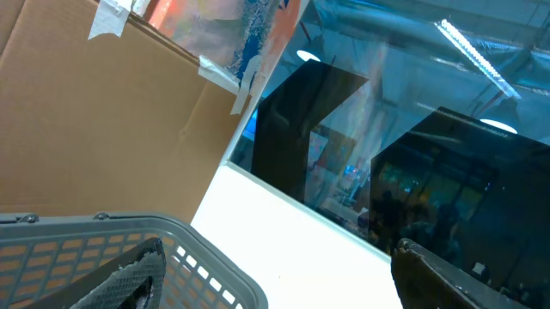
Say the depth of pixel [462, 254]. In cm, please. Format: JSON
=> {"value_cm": 70.0}
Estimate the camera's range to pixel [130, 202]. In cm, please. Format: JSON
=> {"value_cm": 67.0}
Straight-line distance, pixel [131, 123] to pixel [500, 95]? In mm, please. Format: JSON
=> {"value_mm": 874}
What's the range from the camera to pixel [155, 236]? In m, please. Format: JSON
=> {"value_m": 0.560}
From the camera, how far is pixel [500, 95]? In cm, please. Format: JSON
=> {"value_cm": 69.1}
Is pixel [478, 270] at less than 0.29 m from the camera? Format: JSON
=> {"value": false}
